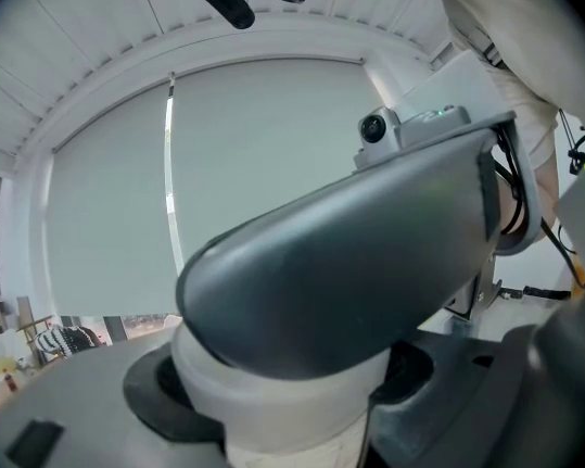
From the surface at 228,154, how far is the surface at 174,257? The segment joining the surface at 228,154 and the surface at 174,257 has a length of 73.3 centimeters.
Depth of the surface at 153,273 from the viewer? The surface at 153,273 is at a depth of 82.0 centimeters.
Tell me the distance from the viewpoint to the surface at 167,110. The distance between the lens and the surface at 167,110 is 90.2 centimeters.
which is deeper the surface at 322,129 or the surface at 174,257 Between the surface at 322,129 and the surface at 174,257, the one lying at greater depth is the surface at 322,129.
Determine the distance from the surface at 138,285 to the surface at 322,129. The real-world distance between the surface at 138,285 and the surface at 322,129 is approximately 166.3 centimeters.
